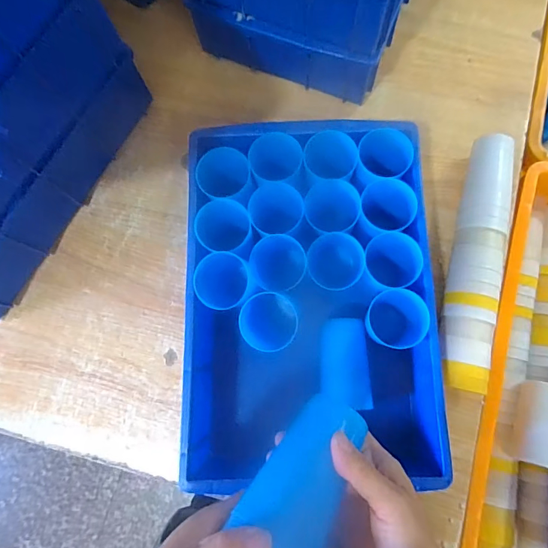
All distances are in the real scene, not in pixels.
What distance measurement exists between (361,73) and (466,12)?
26.4 cm

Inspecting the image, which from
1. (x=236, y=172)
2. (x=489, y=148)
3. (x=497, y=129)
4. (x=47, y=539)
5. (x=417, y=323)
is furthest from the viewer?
(x=47, y=539)

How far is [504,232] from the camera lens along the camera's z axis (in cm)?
49.3

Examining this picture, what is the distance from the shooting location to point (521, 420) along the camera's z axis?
53.1cm

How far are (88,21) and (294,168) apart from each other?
0.917 feet

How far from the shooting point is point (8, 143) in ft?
1.42

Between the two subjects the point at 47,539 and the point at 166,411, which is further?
the point at 47,539

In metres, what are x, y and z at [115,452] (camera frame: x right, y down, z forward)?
(-0.197, 0.222, 0.506)

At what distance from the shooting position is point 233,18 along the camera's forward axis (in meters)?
0.53

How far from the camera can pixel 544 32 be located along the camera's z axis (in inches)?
23.74

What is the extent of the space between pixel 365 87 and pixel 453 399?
0.44 metres

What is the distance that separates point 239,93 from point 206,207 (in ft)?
0.82

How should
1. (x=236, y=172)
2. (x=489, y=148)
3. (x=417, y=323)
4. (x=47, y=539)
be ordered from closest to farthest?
1. (x=417, y=323)
2. (x=236, y=172)
3. (x=489, y=148)
4. (x=47, y=539)

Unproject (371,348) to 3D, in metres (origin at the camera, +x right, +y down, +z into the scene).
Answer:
(0.119, 0.091, 0.484)

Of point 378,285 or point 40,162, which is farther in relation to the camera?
point 40,162

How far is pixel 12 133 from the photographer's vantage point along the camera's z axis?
431mm

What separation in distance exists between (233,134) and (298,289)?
20.2 centimetres

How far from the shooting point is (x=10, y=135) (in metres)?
0.43

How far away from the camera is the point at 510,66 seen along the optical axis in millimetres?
596

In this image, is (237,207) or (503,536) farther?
(503,536)

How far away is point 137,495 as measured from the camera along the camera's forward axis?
48.31 inches

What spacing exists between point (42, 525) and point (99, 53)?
1.34m

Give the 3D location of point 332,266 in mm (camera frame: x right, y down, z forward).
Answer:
(65, -8, 440)
